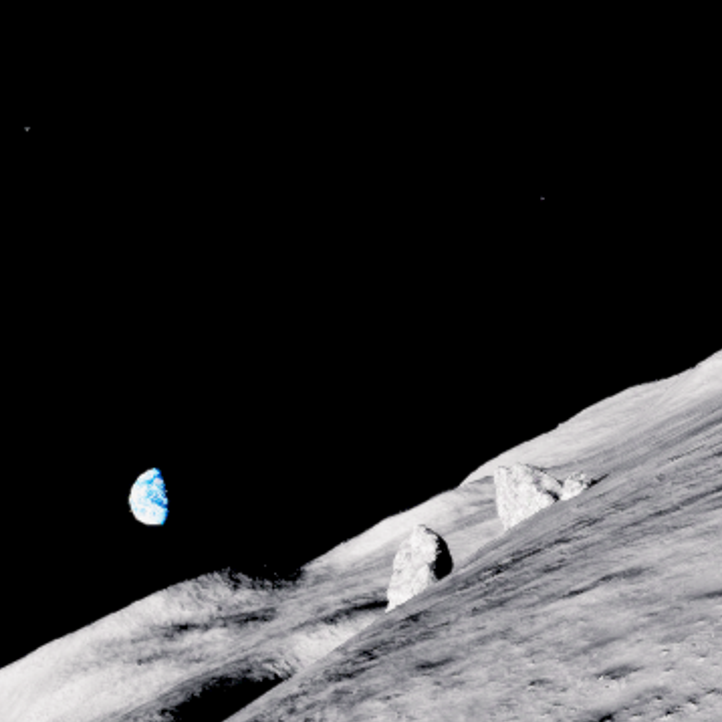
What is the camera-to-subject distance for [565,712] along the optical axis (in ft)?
22.5

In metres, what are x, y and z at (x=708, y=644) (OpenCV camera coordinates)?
(3.84, 3.17, 6.66)

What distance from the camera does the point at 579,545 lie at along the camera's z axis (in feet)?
53.5

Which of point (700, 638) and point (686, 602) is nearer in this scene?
point (700, 638)

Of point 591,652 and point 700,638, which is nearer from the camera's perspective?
point 700,638

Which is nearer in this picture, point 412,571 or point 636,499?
point 636,499

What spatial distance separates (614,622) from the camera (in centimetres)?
883

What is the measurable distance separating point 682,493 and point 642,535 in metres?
3.08

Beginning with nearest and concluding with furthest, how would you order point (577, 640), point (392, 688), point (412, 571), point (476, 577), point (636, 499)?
point (577, 640), point (392, 688), point (636, 499), point (476, 577), point (412, 571)

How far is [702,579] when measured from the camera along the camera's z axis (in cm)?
865

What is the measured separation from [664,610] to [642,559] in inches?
127

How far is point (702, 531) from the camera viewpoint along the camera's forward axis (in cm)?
1106

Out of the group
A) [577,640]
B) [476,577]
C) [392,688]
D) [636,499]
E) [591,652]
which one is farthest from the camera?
[476,577]

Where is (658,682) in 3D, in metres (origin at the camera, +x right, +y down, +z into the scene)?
(3.17, 3.46, 6.40)

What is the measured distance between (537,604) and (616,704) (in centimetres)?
597

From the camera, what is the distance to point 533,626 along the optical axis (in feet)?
35.5

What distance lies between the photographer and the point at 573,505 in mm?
30155

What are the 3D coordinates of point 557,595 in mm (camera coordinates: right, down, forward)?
(3846, 4669, 11996)

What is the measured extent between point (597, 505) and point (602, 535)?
7.96 m

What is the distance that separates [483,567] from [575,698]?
17821 millimetres

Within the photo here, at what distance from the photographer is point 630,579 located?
1049 centimetres

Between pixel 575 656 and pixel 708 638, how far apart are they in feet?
6.68

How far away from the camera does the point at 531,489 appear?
57131 mm
